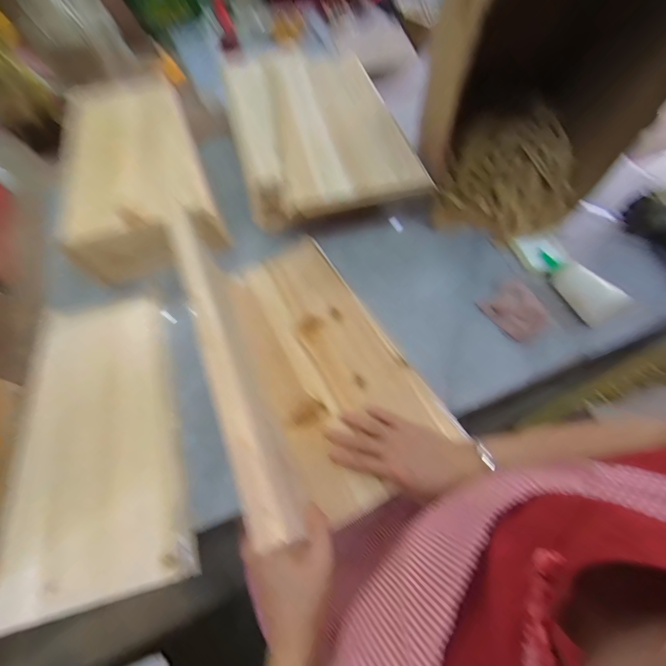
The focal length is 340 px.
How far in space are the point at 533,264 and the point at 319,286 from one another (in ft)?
1.245

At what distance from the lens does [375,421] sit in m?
0.466

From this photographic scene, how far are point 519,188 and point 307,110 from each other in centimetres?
42.3

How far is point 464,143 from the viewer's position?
2.089 feet

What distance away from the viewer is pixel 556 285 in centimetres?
57.1

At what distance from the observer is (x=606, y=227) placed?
2.064 feet

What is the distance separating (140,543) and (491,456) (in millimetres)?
449

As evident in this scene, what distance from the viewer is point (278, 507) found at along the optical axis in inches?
9.50

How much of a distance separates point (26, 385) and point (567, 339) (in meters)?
0.889

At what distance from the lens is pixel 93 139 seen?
664 mm

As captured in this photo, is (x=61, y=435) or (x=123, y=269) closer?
(x=61, y=435)

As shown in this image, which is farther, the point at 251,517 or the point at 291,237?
the point at 291,237

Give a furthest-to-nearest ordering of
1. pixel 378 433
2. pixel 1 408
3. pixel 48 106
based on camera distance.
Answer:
1. pixel 48 106
2. pixel 1 408
3. pixel 378 433

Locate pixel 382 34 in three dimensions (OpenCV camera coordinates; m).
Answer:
(0.131, -0.788, 0.889)

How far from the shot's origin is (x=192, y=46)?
90.7cm

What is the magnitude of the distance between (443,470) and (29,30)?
125.1cm

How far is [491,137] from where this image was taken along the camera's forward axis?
24.50 inches

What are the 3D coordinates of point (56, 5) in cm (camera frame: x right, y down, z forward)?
(-61.9, -73.4, 75.5)

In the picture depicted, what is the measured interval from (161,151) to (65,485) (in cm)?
57.9

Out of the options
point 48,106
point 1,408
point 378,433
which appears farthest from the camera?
point 48,106

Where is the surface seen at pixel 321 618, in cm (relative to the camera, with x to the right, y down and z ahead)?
(-1.0, 25.2, 29.7)

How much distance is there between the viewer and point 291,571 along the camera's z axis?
0.301 metres

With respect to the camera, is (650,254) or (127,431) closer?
(127,431)
